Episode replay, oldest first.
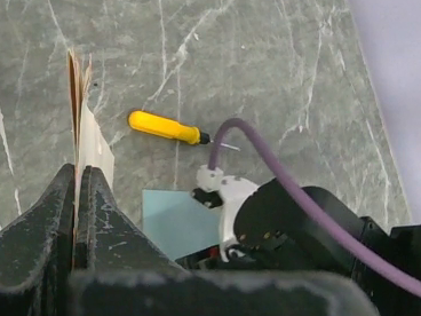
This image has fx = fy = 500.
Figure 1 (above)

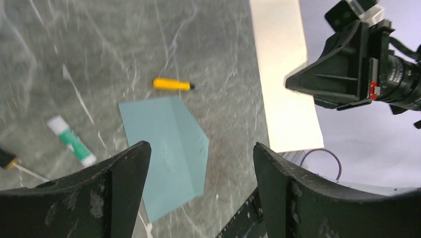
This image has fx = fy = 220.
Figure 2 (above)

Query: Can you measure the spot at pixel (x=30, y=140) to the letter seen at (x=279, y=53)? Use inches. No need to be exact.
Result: 13 inches
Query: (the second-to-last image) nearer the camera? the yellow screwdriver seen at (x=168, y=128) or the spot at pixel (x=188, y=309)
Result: The spot at pixel (x=188, y=309)
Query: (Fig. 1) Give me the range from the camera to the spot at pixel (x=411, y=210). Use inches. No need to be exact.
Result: 35 inches
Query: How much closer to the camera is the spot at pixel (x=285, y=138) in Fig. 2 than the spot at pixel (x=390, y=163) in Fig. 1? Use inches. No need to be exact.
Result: 23 inches
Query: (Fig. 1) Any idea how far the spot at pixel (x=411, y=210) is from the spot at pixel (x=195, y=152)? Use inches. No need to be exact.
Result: 19 inches
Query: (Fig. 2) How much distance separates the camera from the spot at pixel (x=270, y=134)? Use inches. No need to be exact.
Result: 9 inches
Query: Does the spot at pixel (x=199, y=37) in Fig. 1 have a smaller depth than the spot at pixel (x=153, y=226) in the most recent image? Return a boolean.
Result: False
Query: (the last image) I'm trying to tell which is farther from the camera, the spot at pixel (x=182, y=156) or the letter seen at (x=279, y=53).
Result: The spot at pixel (x=182, y=156)
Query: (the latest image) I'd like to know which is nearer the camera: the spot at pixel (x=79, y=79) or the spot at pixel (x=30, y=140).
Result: The spot at pixel (x=30, y=140)
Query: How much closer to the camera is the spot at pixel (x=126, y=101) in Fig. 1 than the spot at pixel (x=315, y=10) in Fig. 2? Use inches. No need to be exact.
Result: 6 inches
